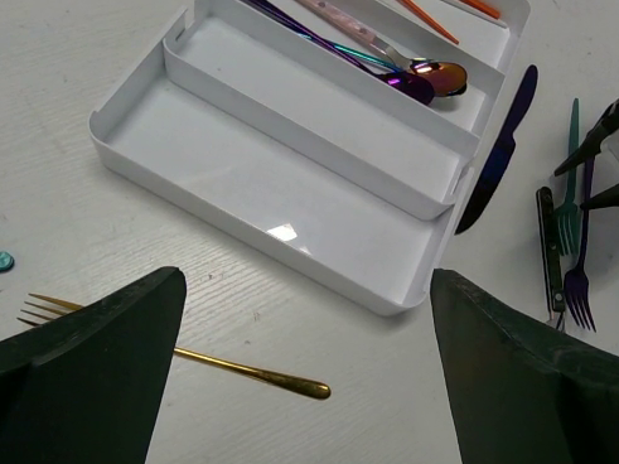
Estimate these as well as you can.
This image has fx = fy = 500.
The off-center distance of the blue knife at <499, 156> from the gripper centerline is 16.8cm right.
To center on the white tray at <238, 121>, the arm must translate left.
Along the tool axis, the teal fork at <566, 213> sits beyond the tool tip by 21.4cm.
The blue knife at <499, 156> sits 46.2cm from the camera.
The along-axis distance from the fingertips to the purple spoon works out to 29.0cm.
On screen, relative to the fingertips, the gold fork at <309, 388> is lower.
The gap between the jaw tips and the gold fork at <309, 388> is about 23.0cm.
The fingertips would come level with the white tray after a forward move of 24.4cm.
